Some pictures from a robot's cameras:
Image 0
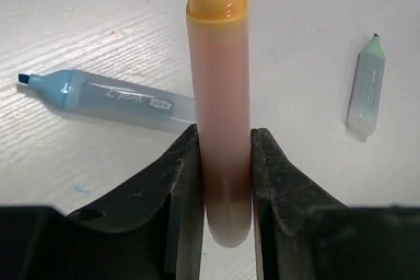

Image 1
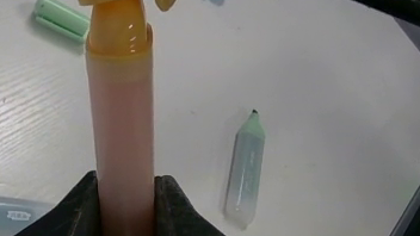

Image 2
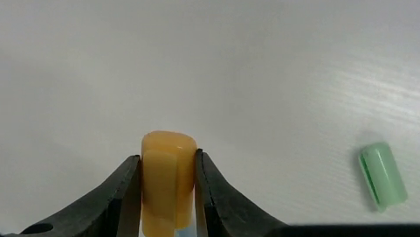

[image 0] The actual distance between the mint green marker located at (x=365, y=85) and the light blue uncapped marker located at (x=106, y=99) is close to eight inches.
